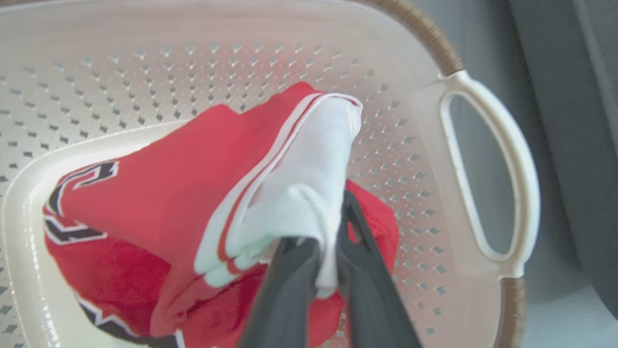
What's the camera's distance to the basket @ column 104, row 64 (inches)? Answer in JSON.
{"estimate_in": 7.4}

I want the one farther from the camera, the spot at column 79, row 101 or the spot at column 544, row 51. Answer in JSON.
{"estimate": "spot at column 544, row 51"}

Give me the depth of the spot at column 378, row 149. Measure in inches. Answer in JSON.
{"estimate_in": 9.7}

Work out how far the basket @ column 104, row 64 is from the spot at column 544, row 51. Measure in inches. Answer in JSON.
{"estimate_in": 15.5}

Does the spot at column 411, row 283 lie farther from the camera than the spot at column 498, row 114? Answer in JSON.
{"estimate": true}

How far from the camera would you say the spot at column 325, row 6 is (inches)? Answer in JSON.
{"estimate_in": 7.2}

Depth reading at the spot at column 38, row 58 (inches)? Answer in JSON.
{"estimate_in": 6.5}

